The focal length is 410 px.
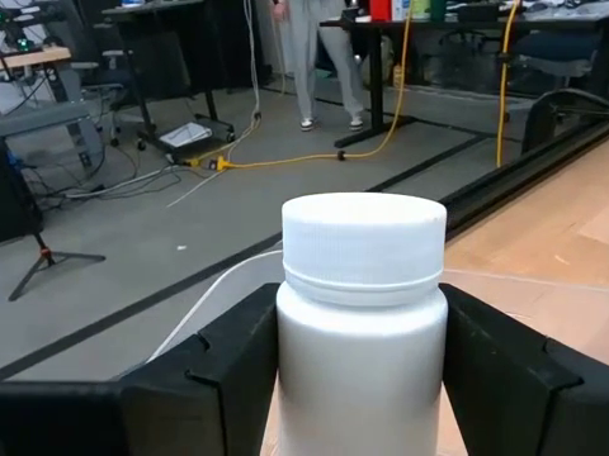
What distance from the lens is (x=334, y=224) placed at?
8.5 cm

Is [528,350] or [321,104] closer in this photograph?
[528,350]

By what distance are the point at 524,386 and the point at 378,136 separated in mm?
2774

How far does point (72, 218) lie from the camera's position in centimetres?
216.8

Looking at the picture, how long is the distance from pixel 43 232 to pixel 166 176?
736 mm

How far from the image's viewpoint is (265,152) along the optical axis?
269.9 cm

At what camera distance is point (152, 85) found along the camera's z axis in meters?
3.172

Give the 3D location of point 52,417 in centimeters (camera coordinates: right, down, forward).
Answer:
(-2.3, 1.7, 3.6)

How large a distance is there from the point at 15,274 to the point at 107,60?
193.1cm

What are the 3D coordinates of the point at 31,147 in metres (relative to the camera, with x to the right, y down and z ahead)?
(-1.901, -0.560, 2.841)

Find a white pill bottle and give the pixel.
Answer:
(363,317)

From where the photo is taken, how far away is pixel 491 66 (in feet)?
10.147

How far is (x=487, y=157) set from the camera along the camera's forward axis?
7.397 ft

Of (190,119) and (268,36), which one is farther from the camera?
(268,36)

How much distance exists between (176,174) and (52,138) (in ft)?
3.996

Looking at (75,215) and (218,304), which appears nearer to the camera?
(218,304)

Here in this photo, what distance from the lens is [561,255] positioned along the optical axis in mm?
248

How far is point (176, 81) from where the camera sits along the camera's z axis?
3.236 m
